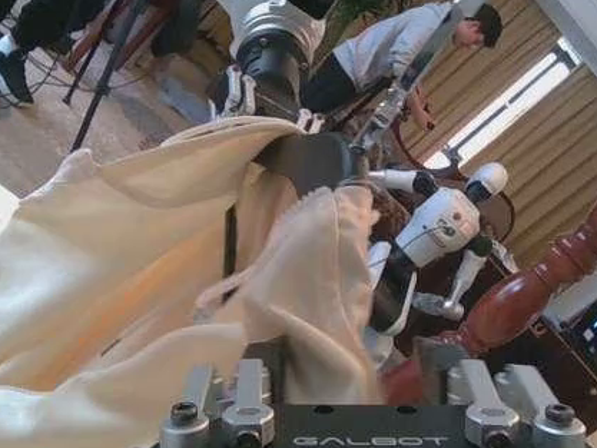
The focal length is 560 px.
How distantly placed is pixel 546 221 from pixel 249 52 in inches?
199.18

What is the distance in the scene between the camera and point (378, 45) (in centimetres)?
291.2

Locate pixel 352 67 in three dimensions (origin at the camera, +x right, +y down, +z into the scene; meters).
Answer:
(0.294, -0.840, 3.008)

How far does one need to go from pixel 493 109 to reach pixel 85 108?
370.0 centimetres

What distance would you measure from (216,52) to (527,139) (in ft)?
9.45

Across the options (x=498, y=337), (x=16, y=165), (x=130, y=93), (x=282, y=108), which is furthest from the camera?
(x=130, y=93)

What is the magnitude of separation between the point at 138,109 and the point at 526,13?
3502mm

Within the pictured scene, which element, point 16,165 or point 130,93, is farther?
point 130,93

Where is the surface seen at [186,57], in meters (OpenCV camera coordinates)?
(-0.831, -1.241, 4.223)

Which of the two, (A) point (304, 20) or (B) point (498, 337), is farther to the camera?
(B) point (498, 337)

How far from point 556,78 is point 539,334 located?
2.60 meters

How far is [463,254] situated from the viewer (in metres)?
2.72

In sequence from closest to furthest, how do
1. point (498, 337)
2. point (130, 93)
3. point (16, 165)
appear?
point (498, 337), point (16, 165), point (130, 93)

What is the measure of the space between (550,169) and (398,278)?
9.676ft

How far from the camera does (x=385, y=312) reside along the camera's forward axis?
244.8cm

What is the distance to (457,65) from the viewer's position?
16.092ft

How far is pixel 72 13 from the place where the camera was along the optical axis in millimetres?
1890

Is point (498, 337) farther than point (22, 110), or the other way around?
point (22, 110)

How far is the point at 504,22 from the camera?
468.9 centimetres

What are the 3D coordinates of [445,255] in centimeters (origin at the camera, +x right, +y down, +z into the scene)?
(73.4, 15.7, 275.9)

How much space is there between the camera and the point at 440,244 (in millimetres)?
2633

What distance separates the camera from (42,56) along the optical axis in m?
2.47

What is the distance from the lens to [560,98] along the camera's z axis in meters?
4.80
